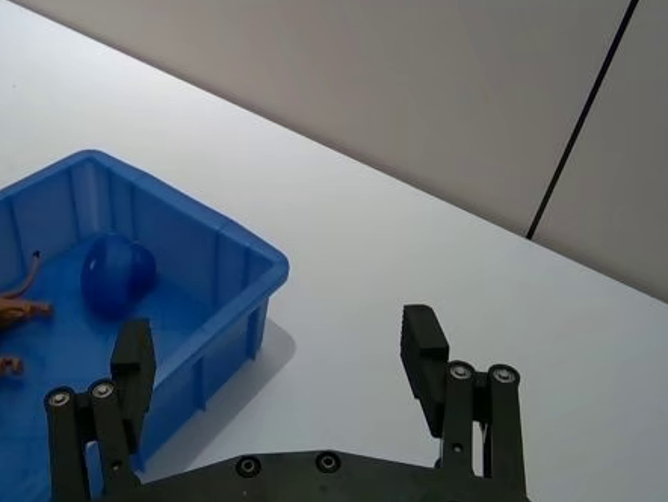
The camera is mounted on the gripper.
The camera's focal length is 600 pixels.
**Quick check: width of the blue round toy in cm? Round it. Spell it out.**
four centimetres

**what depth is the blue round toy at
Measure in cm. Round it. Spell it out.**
thirty-eight centimetres

